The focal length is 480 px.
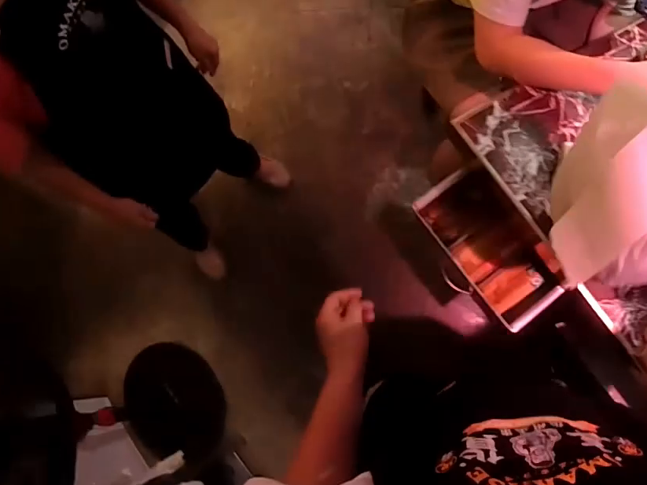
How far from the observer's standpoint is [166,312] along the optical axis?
5.404 ft

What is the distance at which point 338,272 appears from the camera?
5.155 feet

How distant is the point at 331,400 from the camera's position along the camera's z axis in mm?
571

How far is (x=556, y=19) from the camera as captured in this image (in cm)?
101.0

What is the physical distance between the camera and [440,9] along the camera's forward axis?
0.967 m

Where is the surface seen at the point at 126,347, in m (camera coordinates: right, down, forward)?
(-0.749, 0.373, 1.640)

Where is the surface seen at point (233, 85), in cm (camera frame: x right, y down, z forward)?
(-38.2, -58.6, 179.7)

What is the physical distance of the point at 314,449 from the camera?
0.540 meters

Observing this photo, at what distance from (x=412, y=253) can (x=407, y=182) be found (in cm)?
24.0

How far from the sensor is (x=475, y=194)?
0.831 m

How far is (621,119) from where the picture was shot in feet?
1.024

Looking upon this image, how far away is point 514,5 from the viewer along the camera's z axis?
0.699 meters

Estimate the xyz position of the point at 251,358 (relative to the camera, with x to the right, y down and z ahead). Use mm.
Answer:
(-262, 386, 1611)
